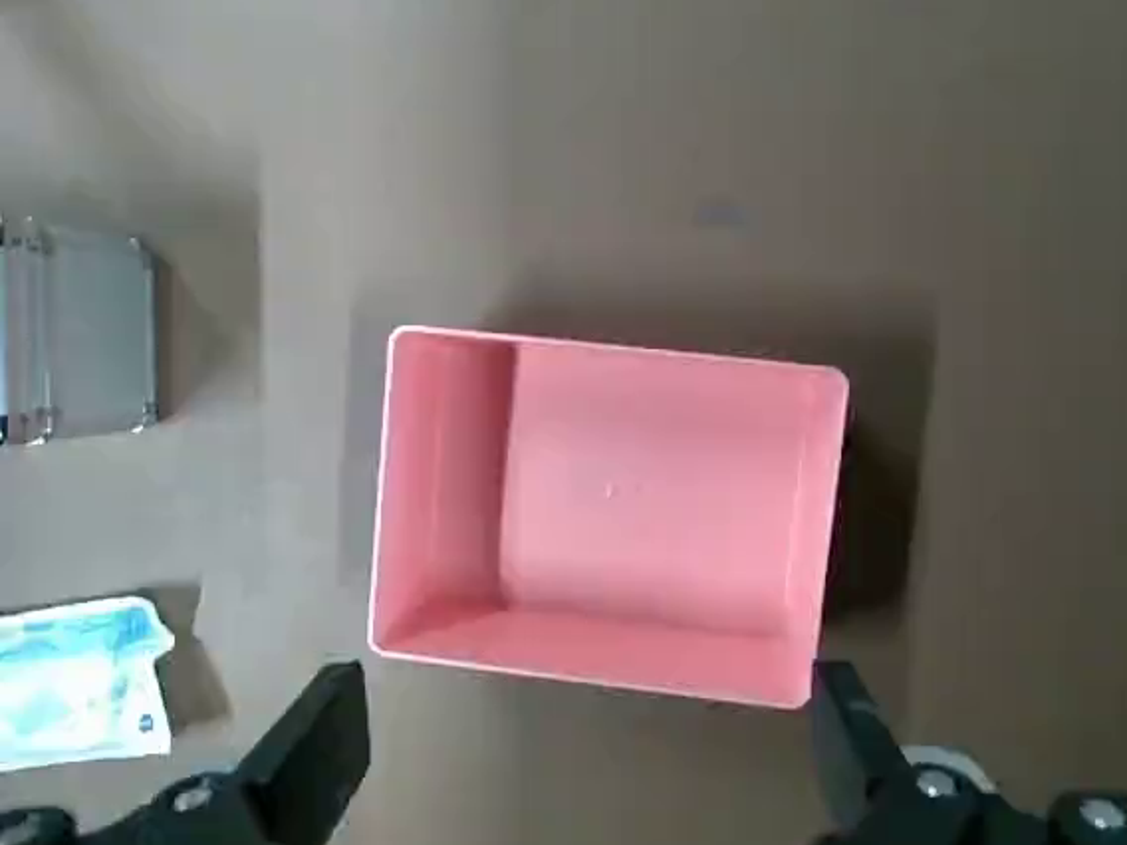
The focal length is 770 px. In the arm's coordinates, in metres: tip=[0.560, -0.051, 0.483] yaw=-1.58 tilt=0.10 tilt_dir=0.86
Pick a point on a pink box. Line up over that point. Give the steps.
Pink box: pixel (596, 649)
Where the gripper would land: (675, 438)
Offset right in the picture ≈ -0.059 m
Offset up in the picture ≈ -0.154 m
Picture right, in the arm's axes = (cos(yaw), sin(yaw)) = (cos(-1.58), sin(-1.58)) = (-0.009, -1.000)
Picture up, in the arm's axes = (-sin(yaw), cos(yaw)) = (1.000, -0.009)
Move = offset right * picture right + offset up * picture up = -0.059 * (-0.009, -1.000) + (-0.154) * (1.000, -0.009) = (-0.153, 0.060) m
New position = tip + move = (0.560, -0.051) + (-0.153, 0.060) = (0.407, 0.009) m
Length of the move = sqrt((-0.153)^2 + 0.060^2) = 0.164 m
Lined up before moving (within 0.02 m)? 0.164 >= 0.02, so no
